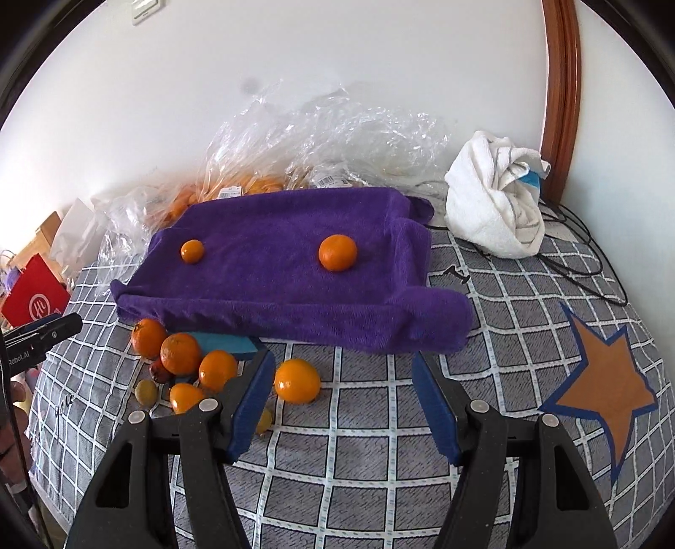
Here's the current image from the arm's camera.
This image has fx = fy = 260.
1. Based on this photo, what's the distance between the spot at pixel 361,290 and the spot at pixel 533,155?
A: 1.012 m
B: 0.283 m
C: 0.536 m
B
2. What depth does the camera see the spot at pixel 495,297 at?
A: 0.050 m
B: 0.082 m
C: 0.137 m
D: 0.227 m
D
3. Estimate the distance from the camera to the spot at pixel 231,217.
A: 0.741 m
B: 0.087 m
C: 0.363 m
D: 0.178 m
C
